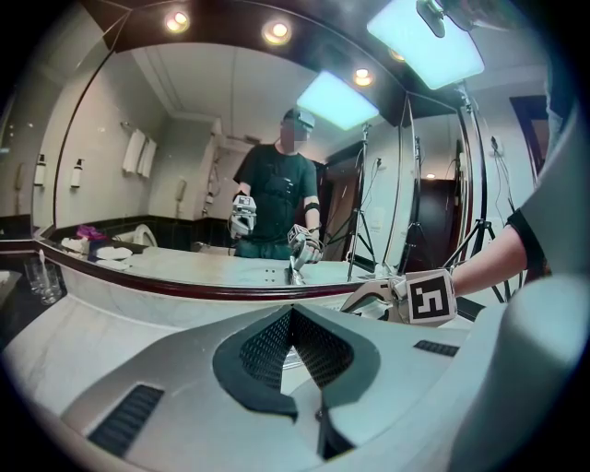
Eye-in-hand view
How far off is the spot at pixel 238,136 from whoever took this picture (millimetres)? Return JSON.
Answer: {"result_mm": 1689}
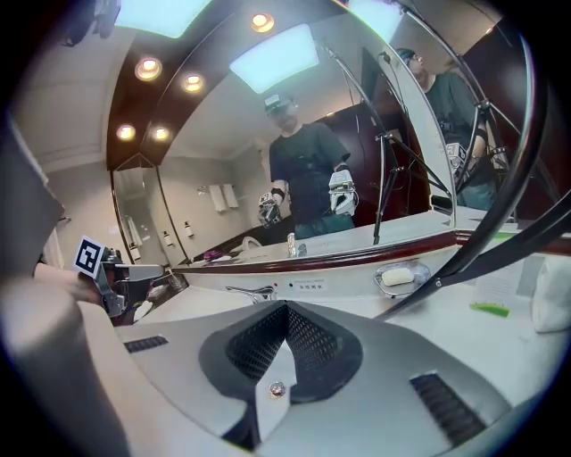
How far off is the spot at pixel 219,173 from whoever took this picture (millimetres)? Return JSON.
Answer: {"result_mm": 1784}
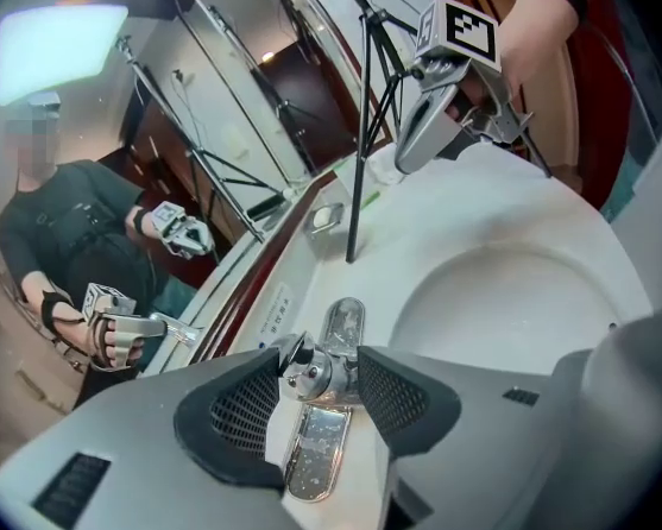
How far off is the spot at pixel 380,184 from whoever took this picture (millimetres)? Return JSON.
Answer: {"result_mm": 551}
